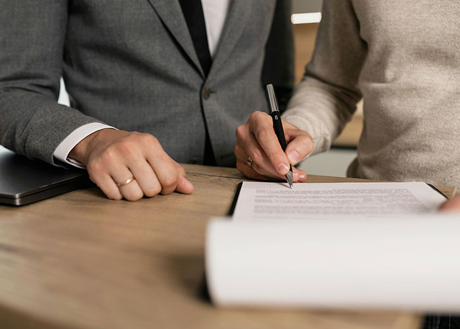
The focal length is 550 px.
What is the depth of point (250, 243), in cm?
40.5
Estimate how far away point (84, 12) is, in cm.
83.7
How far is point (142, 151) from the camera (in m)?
0.601
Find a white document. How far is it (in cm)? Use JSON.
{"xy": [334, 199], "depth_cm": 55.8}
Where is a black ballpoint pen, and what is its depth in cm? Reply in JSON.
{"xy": [278, 126], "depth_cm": 66.1}
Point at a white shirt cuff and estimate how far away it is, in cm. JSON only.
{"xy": [74, 141], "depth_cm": 65.7}
